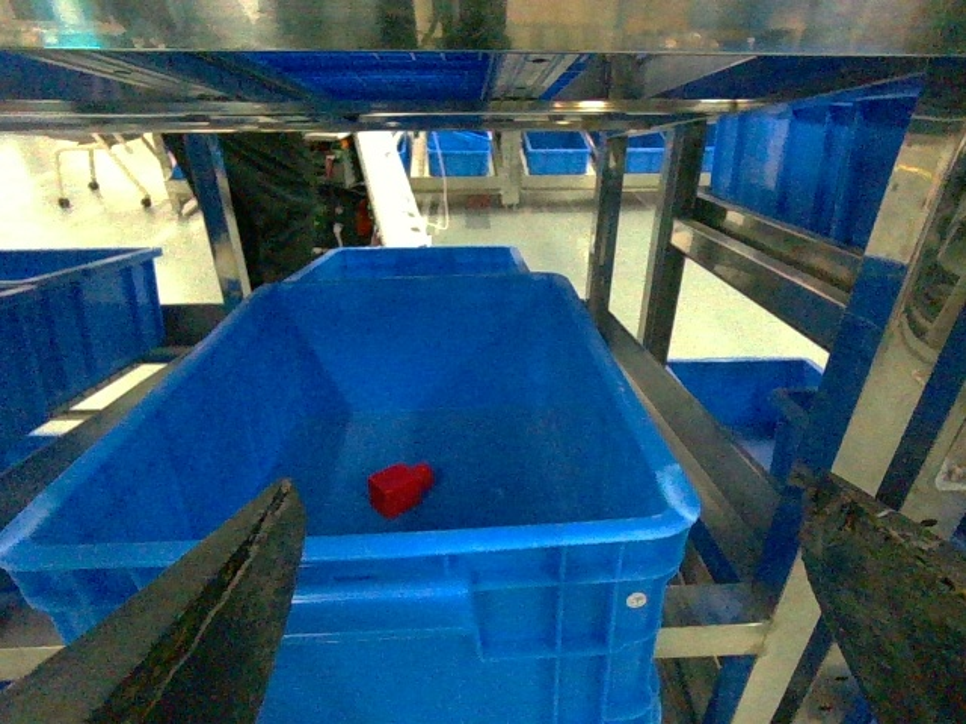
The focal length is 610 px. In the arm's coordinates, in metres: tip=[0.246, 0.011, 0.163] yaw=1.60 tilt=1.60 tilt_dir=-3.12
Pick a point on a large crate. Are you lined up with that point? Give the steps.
Large crate: pixel (501, 604)
Where the gripper would land if it went straight down: below the picture
Gap right in the picture: about -0.004 m
Gap up in the picture: about 0.120 m
Picture right, in the arm's axes = (cos(yaw), sin(yaw)) = (cos(1.60), sin(1.60)) = (-0.029, 1.000)
Picture up, in the arm's axes = (-sin(yaw), cos(yaw)) = (-1.000, -0.029)
Move = gap right * picture right + gap up * picture up = -0.004 * (-0.029, 1.000) + 0.120 * (-1.000, -0.029) = (-0.120, -0.007) m
New position = tip + move = (0.246, 0.011) + (-0.120, -0.007) = (0.126, 0.004) m
Length of the move = sqrt((-0.120)^2 + (-0.007)^2) = 0.120 m
Lined up (within 0.02 m)? 0.120 >= 0.02, so no
